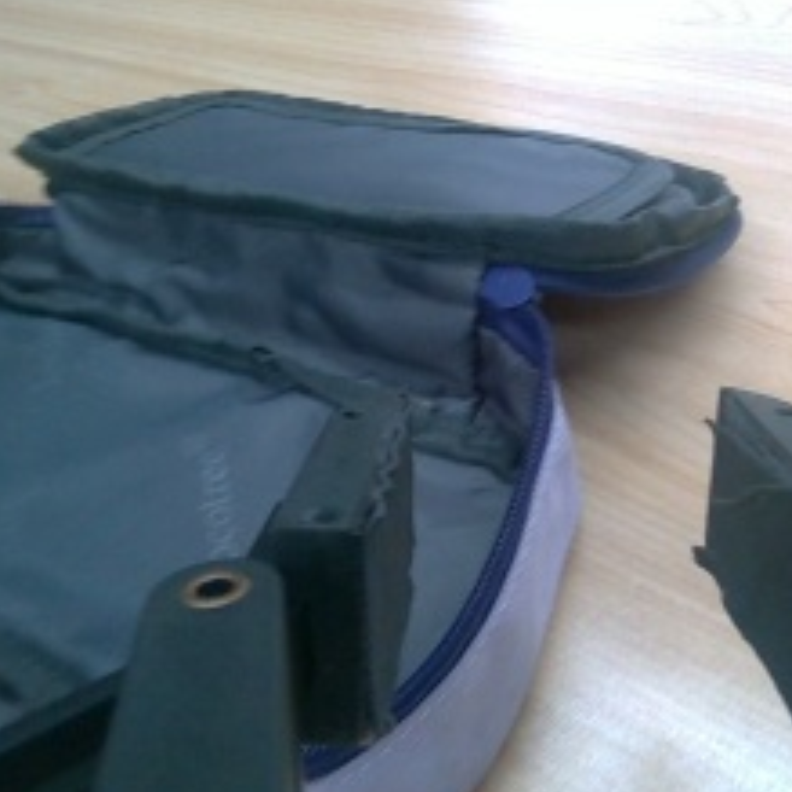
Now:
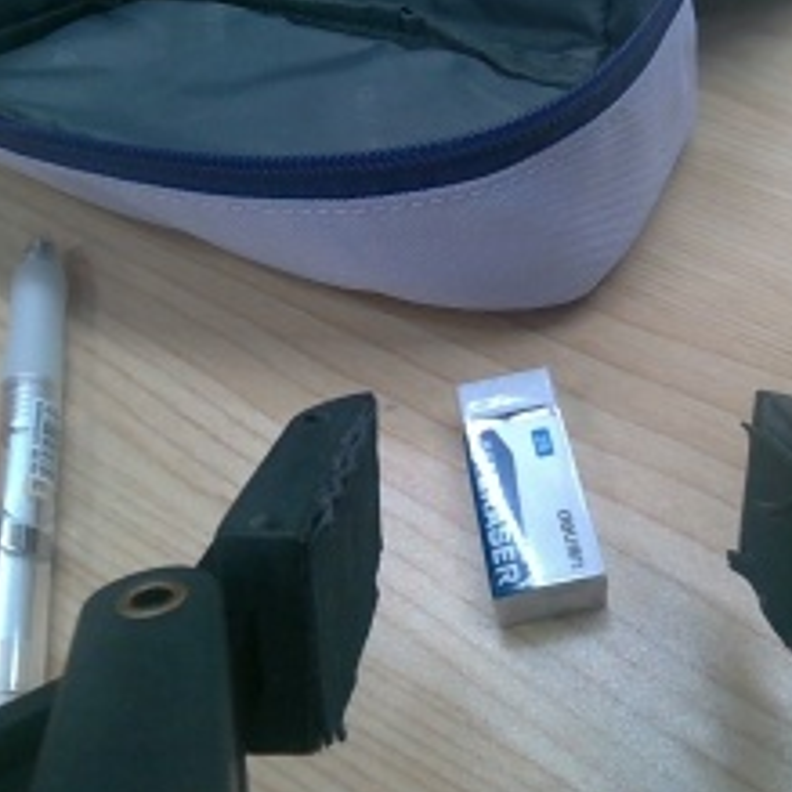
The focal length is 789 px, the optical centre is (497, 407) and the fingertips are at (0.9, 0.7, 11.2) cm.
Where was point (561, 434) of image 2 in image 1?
out of view
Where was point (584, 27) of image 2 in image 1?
[453, 376]
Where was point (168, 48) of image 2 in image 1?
out of view
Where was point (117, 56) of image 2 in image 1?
out of view
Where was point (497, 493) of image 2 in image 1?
out of view
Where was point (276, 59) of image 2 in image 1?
[112, 411]
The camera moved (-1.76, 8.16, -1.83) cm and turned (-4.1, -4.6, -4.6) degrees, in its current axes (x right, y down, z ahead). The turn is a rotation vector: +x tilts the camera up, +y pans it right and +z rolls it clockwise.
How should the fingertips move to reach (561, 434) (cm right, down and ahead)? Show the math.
In image 1: out of view, so can't triangulate
Depth ≈ 13.5 cm
Right of the camera = (x - centre x) * depth / focal length = (561 - 497) * 13.5 / 789 = 1.1 cm
Down from the camera = (y - centre y) * depth / focal length = (434 - 407) * 13.5 / 789 = 0.5 cm
From the fingertips = (right, down, depth) - fingertips = (1.1, 0.5, 13.5) - (0.9, 0.7, 11.2) = (0.2, -0.2, 2.3) cm
If I closed now, would that point be between the fingertips? no
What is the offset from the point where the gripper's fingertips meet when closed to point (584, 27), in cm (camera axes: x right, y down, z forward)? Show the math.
In image 1: (453, 376)
Lens distortion: small
With the camera's turn undone = (453, 376) rotated by (4.1, 4.6, 4.6) degrees = (521, 318)
Disparity in y = 318 - 27 = 291 px
Pixels from centre = 318 - 407 = -89 px
Depth = (focal length * move down - pixels from centre * move ahead) / disparity = (789 * 8.16 - (-89) * (-1.83)) / 291 = (6438.24 - 162.87) / 291 = 6275.37 / 291 = 21.6 cm
Right of the camera = (x - centre x) * depth / focal length = (584 - 497) * 21.6 / 789 = 2.4 cm
Down from the camera = (y - centre y) * depth / focal length = (27 - 407) * 21.6 / 789 = -10.4 cm
From the fingertips = (right, down, depth) - fingertips = (2.4, -10.4, 21.6) - (0.9, 0.7, 11.2) = (1.5, -11.1, 10.4) cm
If I closed now, would that point be between the fingertips? no
